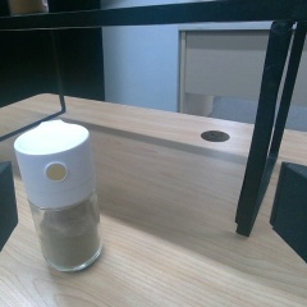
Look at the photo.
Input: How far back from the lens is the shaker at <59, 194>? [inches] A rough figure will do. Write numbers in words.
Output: Eleven inches.
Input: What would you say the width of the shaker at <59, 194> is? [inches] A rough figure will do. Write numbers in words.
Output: Three inches.
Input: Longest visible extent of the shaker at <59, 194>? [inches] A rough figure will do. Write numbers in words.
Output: Seven inches.
